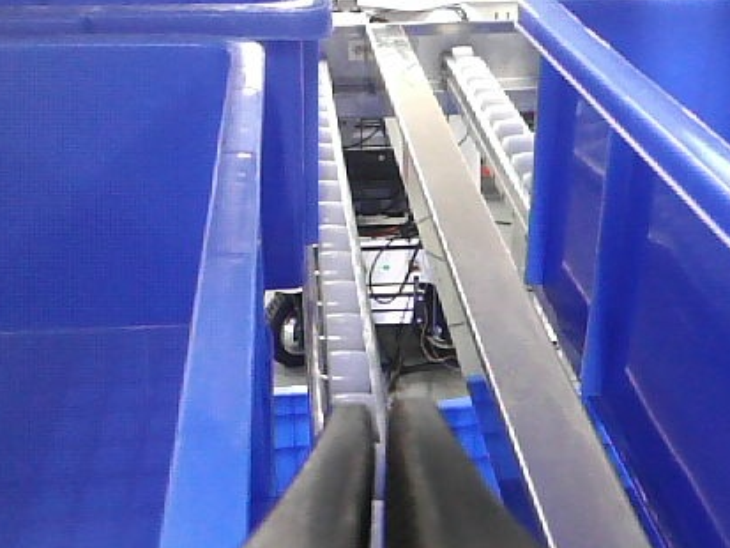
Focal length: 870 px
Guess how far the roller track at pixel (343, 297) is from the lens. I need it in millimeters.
Depth: 533 mm.
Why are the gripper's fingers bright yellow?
They aren't yellow; they're black.
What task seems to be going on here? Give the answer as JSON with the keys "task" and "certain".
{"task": "possibly picking or placing items at blue bins beside roller tracks", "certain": false}
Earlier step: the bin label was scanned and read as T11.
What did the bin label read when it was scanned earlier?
It read T11.
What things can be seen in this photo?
Blue plastic bins, white roller tracks, a long metal beam, a black wheel, some cables and two dark gripper fingers are in view.
